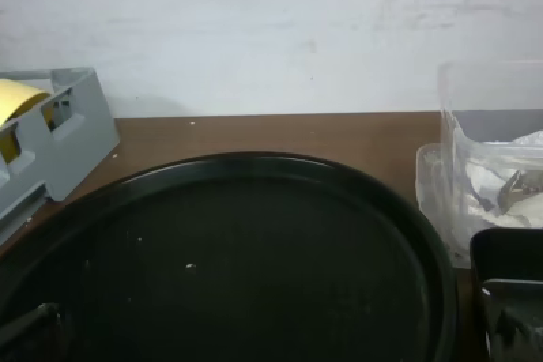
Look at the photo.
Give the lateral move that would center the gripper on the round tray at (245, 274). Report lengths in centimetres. Around 2.8 cm to the left.
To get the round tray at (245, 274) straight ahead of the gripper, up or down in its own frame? Move the gripper down.
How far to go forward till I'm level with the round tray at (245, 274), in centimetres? 21.1 cm along the approach axis.
